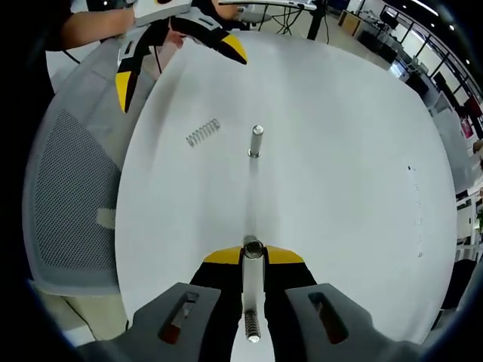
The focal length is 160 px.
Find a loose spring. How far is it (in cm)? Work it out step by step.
Location: (201, 132)
Edges: (188, 143), (219, 122)
Size in pixels = √((219 − 188)² + (143 − 122)²) = 37 px
Real size ≈ 5.5 cm
Depth = focal length × real size ÷ size in pixels = 160 × 5.5 ÷ 37 = 23.8 cm
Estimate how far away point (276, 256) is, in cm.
9.2
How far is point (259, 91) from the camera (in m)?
0.256
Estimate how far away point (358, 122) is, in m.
0.252
